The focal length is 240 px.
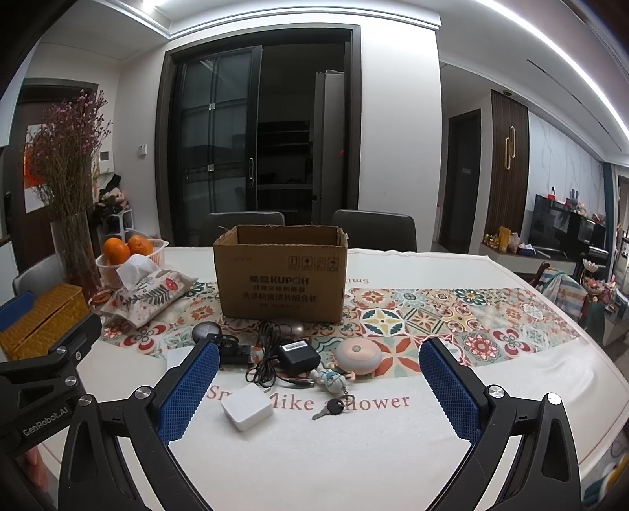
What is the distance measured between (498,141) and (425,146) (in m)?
1.534

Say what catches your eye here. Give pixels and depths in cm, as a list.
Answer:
- white charger cube [247, 407]: 24.2 cm
- pink round gadget [359, 355]: 32.3 cm

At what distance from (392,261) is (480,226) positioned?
2.481 m

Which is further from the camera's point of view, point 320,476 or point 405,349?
point 405,349

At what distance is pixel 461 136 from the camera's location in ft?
8.810

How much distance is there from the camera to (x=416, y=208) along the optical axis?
158.2cm

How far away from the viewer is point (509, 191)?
2.115 meters

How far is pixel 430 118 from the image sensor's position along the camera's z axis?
1310 mm

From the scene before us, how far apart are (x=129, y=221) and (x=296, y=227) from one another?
190.6cm

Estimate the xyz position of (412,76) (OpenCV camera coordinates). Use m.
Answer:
(0.656, -1.349, 1.186)

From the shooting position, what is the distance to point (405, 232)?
979mm

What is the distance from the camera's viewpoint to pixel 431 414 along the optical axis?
0.251 metres

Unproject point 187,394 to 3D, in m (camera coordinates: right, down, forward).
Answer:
(-0.051, 0.048, 0.075)

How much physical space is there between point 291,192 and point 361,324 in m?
3.241

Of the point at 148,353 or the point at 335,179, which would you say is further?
the point at 335,179

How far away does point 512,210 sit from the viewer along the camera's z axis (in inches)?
86.78

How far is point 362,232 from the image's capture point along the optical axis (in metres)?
0.999
